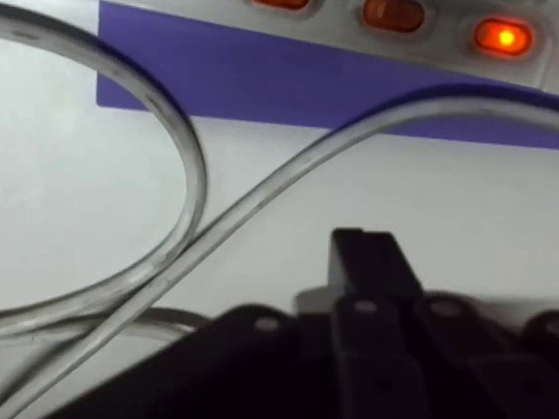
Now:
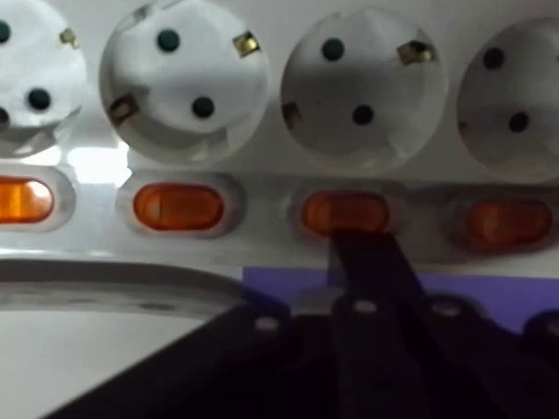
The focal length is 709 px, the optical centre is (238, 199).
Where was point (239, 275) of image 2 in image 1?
[96, 28]
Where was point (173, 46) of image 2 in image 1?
out of view
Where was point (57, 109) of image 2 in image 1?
out of view
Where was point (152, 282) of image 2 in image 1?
[25, 19]
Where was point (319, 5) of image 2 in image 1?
out of view
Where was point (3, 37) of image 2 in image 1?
out of view
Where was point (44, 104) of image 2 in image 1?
out of view
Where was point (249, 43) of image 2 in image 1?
out of view
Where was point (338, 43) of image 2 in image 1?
out of view
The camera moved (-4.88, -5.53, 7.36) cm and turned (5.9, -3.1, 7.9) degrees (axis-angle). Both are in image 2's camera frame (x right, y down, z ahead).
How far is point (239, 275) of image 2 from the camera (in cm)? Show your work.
Same point in image 1: (96, 28)
Lens distortion: small
Corrected for the turn = (96, 28) rotated by (-5.9, 3.1, -7.9) degrees = (121, 123)
Disparity in y = 123 − 275 = -152 px
Pixels from centre = 123 − 199 = -76 px
Depth = (focal length × move down − pixels from centre × move ahead) / disparity = (709 × (-5.53) − (-76) × 7.36) / (-152) = (-3920.77 − (-559.36)) / (-152) = -3361.41 / (-152) = 22.1 cm
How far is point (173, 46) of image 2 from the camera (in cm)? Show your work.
Same point in image 1: out of view, so can't triangulate
Depth ≈ 17.9 cm
